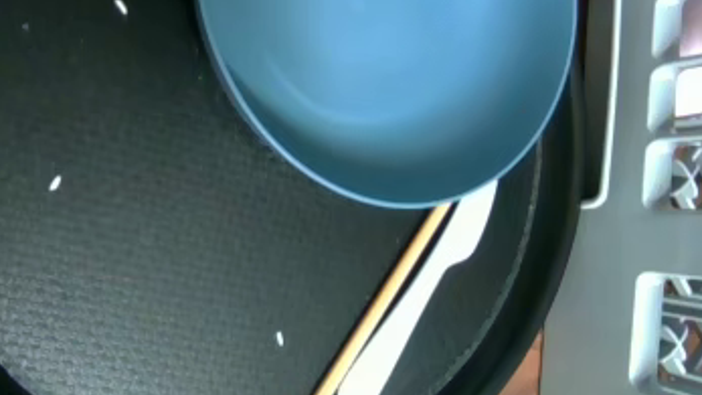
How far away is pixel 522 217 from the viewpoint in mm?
396

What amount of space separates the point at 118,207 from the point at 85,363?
2.69 inches

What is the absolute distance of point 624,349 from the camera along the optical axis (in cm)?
37.1

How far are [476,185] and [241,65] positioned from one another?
0.123 m

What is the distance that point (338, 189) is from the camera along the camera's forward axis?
28.1 cm

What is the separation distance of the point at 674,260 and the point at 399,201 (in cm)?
15.7

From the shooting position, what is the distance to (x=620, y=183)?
0.382 metres

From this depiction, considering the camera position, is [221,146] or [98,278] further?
[221,146]

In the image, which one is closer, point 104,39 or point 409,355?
point 104,39

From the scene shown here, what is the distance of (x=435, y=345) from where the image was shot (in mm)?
365

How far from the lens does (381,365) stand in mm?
342

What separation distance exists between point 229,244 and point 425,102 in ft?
0.428

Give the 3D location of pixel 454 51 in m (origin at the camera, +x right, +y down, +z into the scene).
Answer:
(0.054, -0.078, 0.366)

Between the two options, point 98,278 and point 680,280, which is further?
point 680,280

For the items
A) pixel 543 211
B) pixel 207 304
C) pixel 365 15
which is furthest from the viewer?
pixel 543 211

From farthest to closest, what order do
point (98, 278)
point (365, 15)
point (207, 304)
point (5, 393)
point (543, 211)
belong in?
point (543, 211) → point (365, 15) → point (207, 304) → point (98, 278) → point (5, 393)

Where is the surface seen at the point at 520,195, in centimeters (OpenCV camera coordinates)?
(9.7, -0.1, 39.5)

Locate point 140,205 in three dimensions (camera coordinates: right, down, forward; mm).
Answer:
(-93, 3, 282)

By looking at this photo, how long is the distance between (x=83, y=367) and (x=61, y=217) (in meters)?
0.065

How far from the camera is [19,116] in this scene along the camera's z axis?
0.836 feet

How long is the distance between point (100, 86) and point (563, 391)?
0.310m

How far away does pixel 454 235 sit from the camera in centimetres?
36.5

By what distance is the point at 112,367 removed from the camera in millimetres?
274
